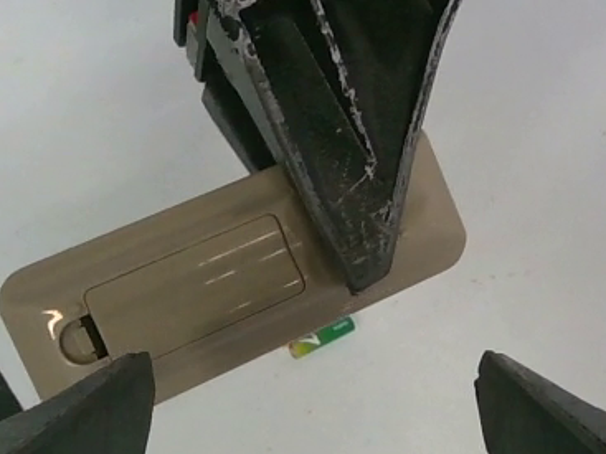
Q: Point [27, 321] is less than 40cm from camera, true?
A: Yes.
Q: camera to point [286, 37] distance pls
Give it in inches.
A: 6.7in.
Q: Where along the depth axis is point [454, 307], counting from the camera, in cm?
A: 42.9cm.
